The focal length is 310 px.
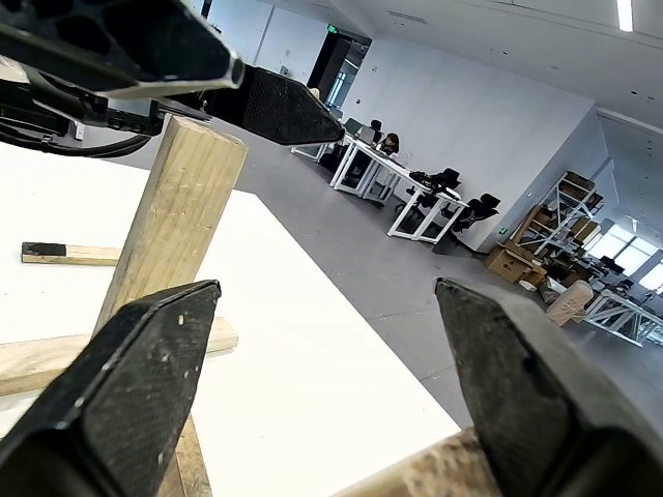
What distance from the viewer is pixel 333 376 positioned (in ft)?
1.226

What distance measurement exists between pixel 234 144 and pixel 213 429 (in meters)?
0.232

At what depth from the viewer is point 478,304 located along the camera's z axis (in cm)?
7.5

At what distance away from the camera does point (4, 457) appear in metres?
0.041

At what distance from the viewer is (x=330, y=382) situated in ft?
1.199

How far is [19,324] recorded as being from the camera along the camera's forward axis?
264mm

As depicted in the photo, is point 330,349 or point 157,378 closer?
point 157,378

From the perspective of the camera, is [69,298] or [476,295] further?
[69,298]

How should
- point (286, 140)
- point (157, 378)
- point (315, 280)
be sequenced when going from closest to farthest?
point (157, 378) → point (286, 140) → point (315, 280)

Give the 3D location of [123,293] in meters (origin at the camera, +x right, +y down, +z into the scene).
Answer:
(-0.105, 0.013, 0.163)

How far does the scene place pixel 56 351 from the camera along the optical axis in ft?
0.794

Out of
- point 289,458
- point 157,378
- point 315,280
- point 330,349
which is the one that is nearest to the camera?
point 157,378

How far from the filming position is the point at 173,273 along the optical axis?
0.171 m

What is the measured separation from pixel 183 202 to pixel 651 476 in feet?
0.561

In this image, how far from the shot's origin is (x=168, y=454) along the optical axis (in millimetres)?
73

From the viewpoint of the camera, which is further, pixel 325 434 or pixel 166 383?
pixel 325 434

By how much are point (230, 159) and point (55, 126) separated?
8.2cm

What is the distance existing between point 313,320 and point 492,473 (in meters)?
0.382

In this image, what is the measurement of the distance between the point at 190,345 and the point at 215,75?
0.065m

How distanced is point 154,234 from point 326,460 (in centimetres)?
24.8

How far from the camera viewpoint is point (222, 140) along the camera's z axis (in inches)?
5.82

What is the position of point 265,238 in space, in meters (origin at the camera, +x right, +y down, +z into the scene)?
(-0.112, -0.056, 0.572)

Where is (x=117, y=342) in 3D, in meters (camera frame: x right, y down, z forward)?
(-0.040, 0.014, 0.060)
